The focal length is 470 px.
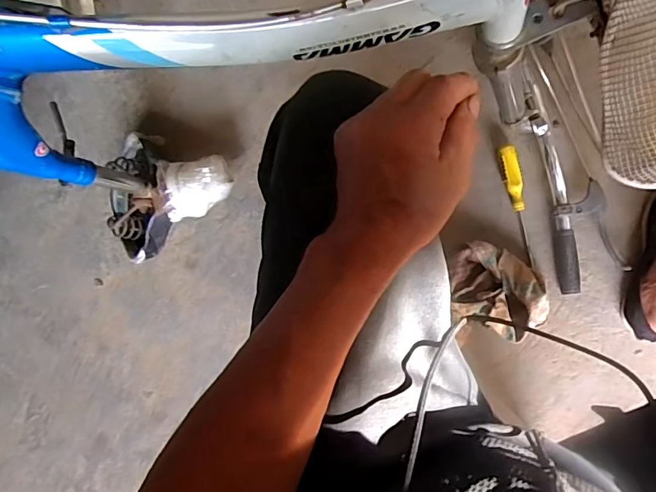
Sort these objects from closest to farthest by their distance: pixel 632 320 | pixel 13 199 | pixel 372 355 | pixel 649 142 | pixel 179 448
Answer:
pixel 179 448 → pixel 372 355 → pixel 649 142 → pixel 632 320 → pixel 13 199

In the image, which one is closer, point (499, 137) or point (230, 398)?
point (230, 398)

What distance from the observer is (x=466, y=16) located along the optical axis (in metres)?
0.342

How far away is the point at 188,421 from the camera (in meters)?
0.282

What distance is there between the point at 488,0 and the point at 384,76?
0.503 meters

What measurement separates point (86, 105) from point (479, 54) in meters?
0.704

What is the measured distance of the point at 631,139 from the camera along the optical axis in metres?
0.371

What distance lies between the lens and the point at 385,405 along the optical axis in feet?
1.088

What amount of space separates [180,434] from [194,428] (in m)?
0.012

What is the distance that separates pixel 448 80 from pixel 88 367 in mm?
834

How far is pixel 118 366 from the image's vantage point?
2.817 feet

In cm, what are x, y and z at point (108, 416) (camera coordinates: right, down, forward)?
(-38.1, 29.8, 85.6)

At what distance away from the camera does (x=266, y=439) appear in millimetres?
274

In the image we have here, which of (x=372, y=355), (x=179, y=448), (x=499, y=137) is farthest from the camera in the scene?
(x=499, y=137)

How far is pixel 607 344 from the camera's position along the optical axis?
701 mm

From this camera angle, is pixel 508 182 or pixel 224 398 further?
pixel 508 182

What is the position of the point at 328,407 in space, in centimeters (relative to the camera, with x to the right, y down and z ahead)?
(0.1, 10.5, 30.7)

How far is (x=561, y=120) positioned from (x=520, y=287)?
0.275 m

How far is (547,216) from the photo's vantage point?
28.54 inches

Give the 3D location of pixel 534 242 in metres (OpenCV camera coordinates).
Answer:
(0.331, -0.006, 0.729)

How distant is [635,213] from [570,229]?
4.54 inches

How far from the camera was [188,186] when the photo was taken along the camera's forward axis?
2.397 ft

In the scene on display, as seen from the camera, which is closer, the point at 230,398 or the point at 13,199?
the point at 230,398
